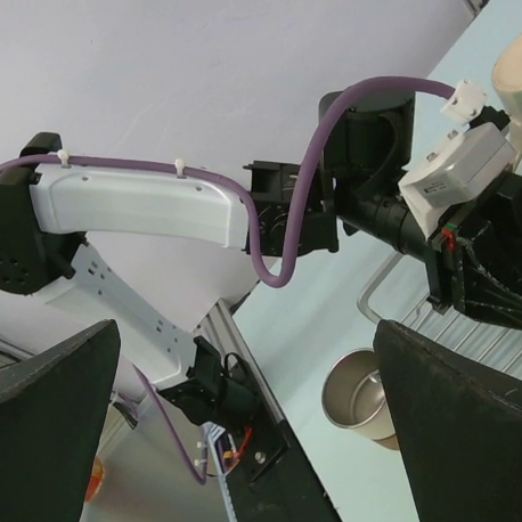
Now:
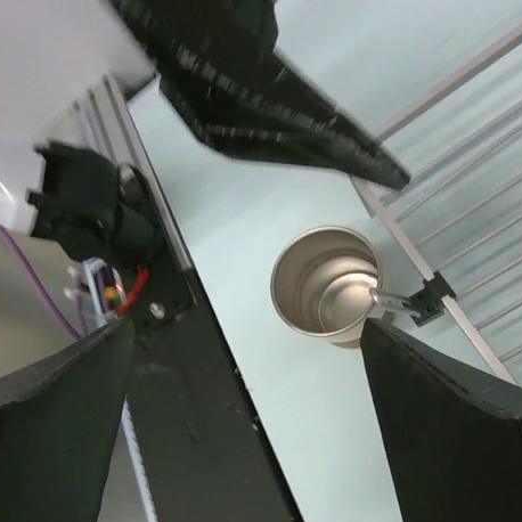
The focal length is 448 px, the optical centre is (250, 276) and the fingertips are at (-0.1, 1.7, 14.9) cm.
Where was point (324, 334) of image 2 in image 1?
[358, 425]
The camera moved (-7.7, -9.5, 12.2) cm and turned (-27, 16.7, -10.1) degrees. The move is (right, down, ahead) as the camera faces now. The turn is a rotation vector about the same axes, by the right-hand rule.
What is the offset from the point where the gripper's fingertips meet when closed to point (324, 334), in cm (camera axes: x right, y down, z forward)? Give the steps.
Same point in image 1: (358, 425)
Lens distortion: small
Without the rotation = (358, 425) rotated by (27, -16.7, 10.1) degrees = (214, 211)
Parallax in y = 211 − 334 = -123 px
Pixels from centre = 211 − 276 = -65 px
Depth = (focal length × move down − pixels from centre × move ahead) / parallax = (448 × (-9.5) − (-65) × 12.2) / (-123) = (-4256 − (-793)) / (-123) = -3463 / (-123) = 28.2 cm
Right of the camera = (x − centre x) × depth / focal length = (324 − 250) × 28.2 / 448 = 4.7 cm
Down from the camera = (y − centre y) × depth / focal length = (334 − 276) × 28.2 / 448 = 3.7 cm
Offset = (right, down, depth) − fingertips = (4.7, 3.7, 28.2) − (-0.1, 1.7, 14.9) = (4.8, 2.0, 13.3) cm
Between the fingers? no
